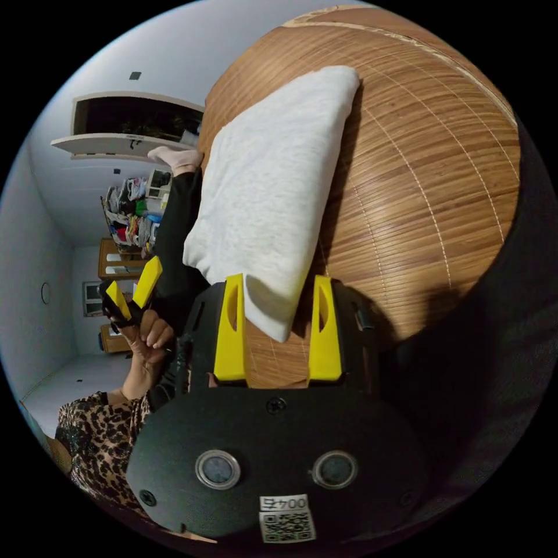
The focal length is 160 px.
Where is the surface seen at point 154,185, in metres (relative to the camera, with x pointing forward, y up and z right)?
(2.141, 1.832, -2.311)

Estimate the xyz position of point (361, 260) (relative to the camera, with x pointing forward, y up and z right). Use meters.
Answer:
(0.196, 0.032, 0.108)

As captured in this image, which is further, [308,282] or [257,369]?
[257,369]

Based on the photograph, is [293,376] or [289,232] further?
[293,376]

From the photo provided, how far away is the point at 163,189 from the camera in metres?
2.248

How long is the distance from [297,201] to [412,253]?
0.151 m

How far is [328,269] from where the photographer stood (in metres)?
0.230

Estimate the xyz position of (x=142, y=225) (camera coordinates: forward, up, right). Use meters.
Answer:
(2.328, 1.116, -2.633)

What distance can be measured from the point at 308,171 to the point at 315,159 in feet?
0.062

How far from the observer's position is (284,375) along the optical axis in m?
0.318

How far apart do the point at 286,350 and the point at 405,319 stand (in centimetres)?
21.9

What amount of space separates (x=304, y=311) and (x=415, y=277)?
0.567 ft

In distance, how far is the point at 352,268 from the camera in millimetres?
206

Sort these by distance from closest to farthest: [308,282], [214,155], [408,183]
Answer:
[408,183]
[308,282]
[214,155]

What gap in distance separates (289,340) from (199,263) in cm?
30.4

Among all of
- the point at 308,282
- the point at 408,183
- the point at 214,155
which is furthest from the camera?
the point at 214,155

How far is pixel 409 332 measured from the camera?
6.22 inches

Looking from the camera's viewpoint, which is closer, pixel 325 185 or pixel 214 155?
pixel 325 185

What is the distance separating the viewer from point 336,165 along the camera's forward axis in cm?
19.8

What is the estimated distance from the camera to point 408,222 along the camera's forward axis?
0.148m

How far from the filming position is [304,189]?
0.179m

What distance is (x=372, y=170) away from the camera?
165 mm

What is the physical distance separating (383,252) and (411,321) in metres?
0.092
